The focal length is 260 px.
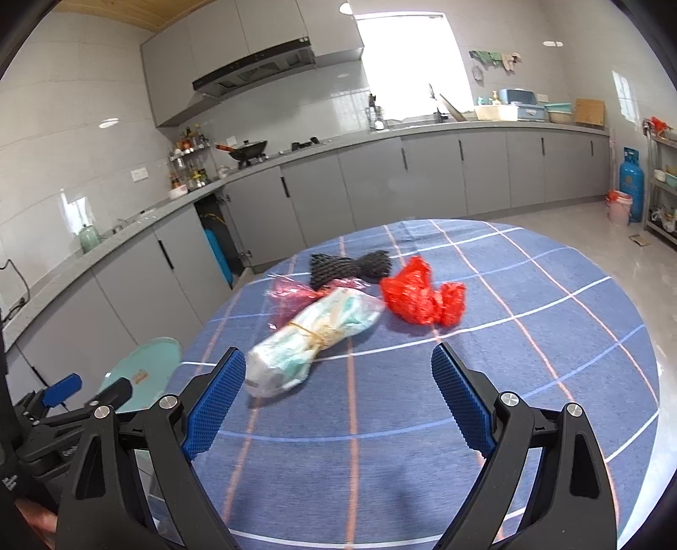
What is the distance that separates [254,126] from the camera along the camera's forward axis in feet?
6.222

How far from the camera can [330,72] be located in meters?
1.686

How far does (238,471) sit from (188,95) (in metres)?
2.312

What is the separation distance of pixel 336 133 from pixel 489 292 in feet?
6.864

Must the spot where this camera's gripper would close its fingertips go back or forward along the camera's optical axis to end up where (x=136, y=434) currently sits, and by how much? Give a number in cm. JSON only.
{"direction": "back", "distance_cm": 7.7}

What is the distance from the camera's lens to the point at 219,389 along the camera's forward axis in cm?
8.3

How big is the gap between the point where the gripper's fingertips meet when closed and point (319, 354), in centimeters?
14.6

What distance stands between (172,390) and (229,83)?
224.1 cm

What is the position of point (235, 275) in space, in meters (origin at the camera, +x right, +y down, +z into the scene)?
(-0.748, -0.019, 1.860)

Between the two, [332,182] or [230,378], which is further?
[332,182]

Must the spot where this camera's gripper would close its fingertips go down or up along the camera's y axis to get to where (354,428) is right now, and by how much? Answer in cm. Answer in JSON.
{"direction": "down", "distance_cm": 8.3}

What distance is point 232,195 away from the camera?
1.661m

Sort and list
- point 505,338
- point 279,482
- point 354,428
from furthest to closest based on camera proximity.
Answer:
point 505,338
point 354,428
point 279,482

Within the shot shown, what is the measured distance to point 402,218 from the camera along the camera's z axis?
176.9 cm

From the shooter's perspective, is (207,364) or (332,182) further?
(332,182)

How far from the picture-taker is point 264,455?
168 mm

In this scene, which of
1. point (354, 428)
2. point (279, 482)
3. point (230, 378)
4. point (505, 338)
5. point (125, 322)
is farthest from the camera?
point (125, 322)

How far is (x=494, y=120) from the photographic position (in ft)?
4.783

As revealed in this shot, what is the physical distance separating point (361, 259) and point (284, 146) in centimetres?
201.0

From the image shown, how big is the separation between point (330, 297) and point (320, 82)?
2.196 metres

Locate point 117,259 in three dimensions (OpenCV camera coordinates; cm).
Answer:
(-78.6, -6.4, 69.9)

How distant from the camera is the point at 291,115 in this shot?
1.869 meters

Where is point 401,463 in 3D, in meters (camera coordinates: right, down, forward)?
(0.046, 0.130, 0.145)

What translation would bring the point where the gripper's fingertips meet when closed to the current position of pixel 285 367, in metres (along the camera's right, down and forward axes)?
(-0.045, 0.042, 0.088)

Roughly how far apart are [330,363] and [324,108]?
218.9cm

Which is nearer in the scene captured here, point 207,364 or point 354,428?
point 354,428

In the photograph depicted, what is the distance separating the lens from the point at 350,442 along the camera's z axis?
6.72 inches
